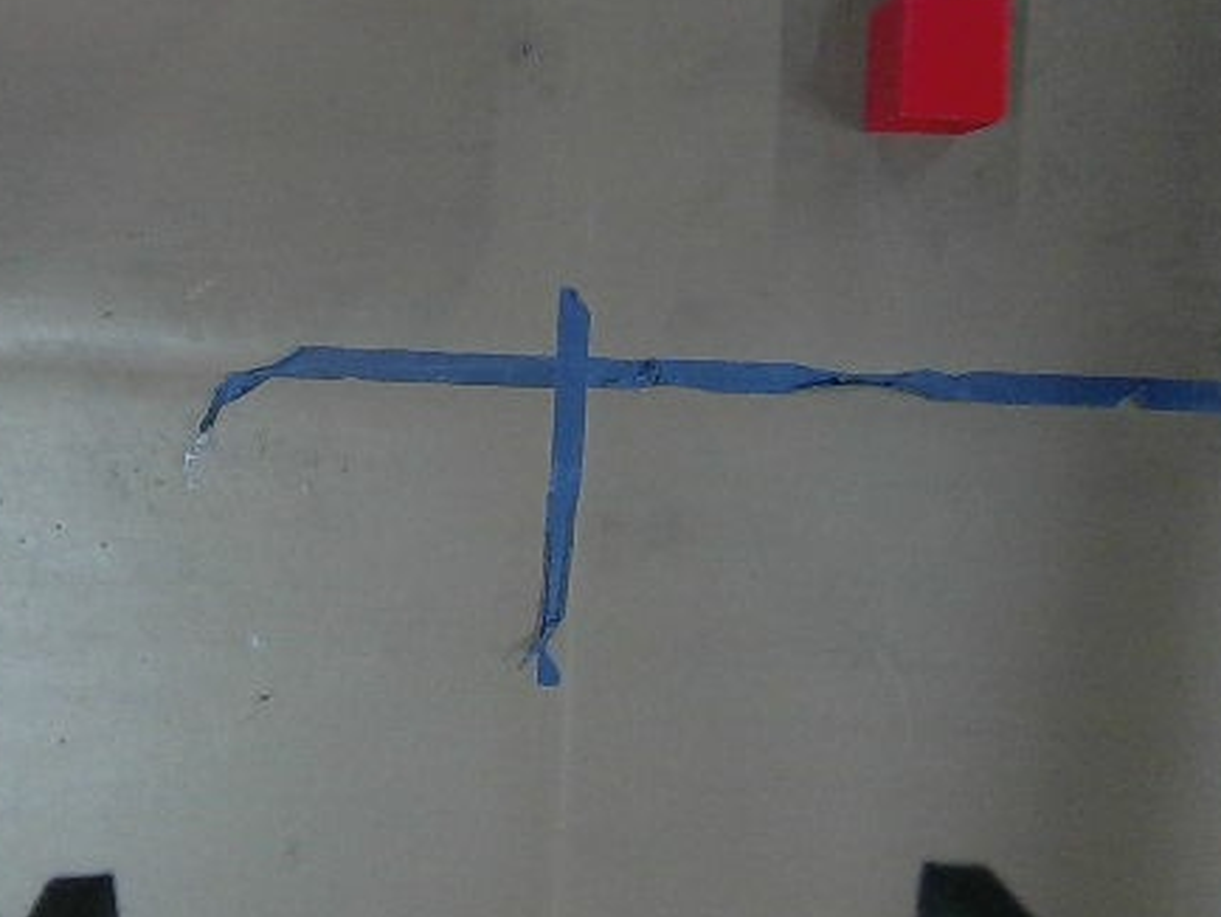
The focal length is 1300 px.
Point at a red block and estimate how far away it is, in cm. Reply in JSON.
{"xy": [943, 32], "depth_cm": 37.1}
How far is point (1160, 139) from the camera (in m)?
0.406
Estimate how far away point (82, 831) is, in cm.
43.0
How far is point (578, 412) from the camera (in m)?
0.415
